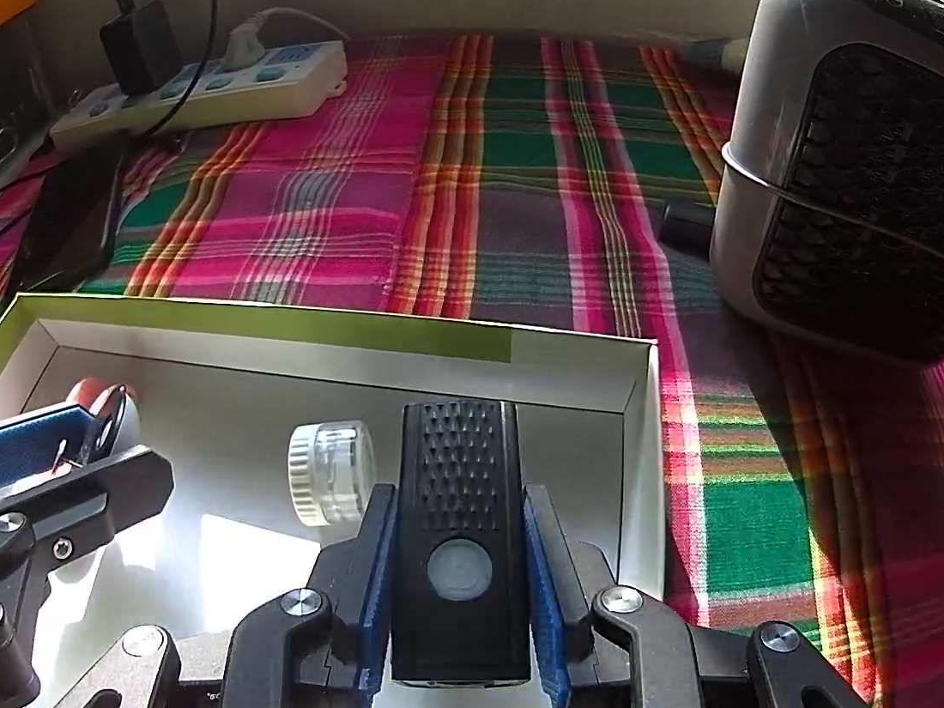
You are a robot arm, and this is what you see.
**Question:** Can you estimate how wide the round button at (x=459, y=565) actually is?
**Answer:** 1.3 centimeters

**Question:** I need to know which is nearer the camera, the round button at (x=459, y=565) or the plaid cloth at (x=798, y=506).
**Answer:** The round button

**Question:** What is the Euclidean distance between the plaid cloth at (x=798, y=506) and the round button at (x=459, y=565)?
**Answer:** 11.0 centimeters

